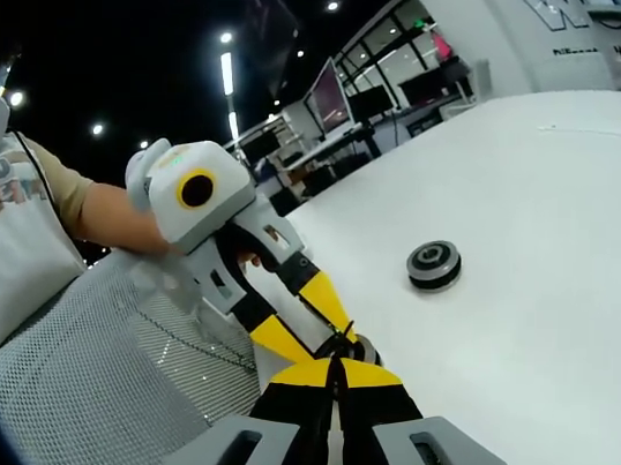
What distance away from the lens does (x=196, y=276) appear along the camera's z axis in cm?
16.1

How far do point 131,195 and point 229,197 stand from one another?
0.264ft

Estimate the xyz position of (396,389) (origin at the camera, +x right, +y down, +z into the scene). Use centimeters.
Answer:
(2.9, 5.5, 6.9)

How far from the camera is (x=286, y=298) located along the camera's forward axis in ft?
0.881

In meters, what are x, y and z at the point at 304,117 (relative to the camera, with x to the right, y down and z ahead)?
(-0.168, -2.284, 4.468)

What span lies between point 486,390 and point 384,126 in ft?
6.822

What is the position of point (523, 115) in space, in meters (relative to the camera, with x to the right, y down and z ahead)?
(0.511, -0.297, 0.375)

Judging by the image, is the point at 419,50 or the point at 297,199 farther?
the point at 297,199

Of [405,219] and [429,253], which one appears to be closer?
[429,253]

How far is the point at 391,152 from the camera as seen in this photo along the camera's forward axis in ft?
2.154

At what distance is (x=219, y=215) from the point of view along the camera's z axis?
16.5 centimetres

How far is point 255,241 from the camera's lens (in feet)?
0.573

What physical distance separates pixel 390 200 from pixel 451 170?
11.5 centimetres

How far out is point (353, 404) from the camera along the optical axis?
0.207ft

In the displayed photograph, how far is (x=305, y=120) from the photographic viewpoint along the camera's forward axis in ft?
14.734

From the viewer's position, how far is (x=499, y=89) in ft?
3.995

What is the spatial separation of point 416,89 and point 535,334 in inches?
118.52

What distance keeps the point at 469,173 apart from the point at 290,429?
0.358m

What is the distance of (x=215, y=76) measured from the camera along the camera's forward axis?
2537 millimetres

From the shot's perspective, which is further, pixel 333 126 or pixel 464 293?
pixel 333 126

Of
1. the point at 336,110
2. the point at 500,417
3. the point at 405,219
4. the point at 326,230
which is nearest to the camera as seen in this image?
the point at 500,417

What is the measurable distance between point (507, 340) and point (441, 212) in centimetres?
17.8

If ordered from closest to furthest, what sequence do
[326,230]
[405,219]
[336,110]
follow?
[405,219] → [326,230] → [336,110]
